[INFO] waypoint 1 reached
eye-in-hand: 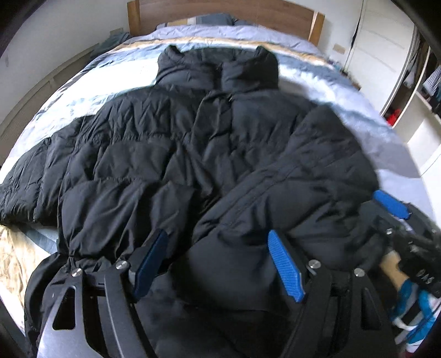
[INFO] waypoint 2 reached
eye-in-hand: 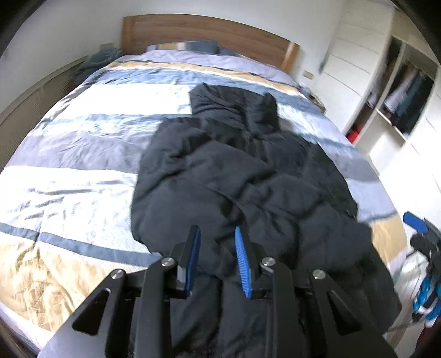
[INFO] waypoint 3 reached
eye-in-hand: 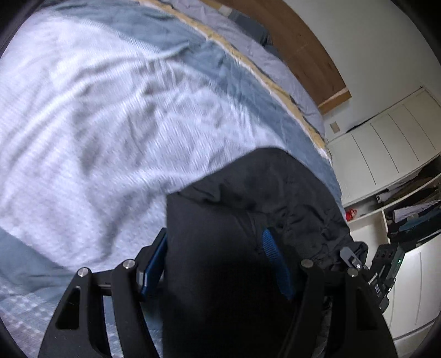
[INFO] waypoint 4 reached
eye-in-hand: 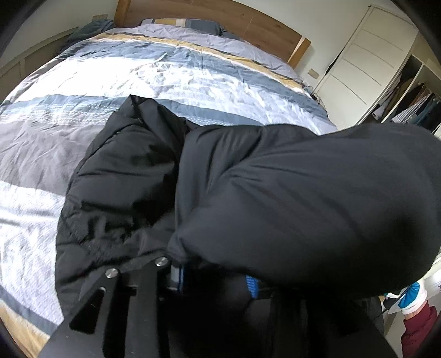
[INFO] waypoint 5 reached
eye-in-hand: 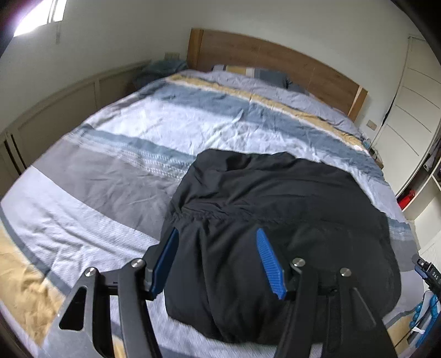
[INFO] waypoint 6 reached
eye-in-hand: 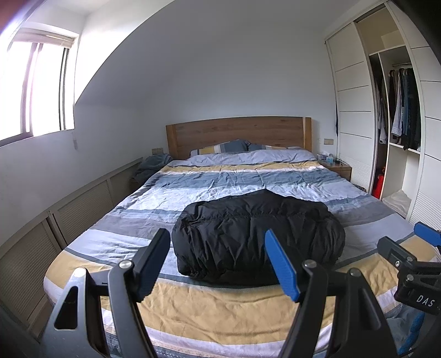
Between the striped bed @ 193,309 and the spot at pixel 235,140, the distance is seventy-three inches.
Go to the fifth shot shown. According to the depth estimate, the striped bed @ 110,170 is thirteen inches from the camera.
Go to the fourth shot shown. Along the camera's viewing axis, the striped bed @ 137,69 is fifteen inches out.
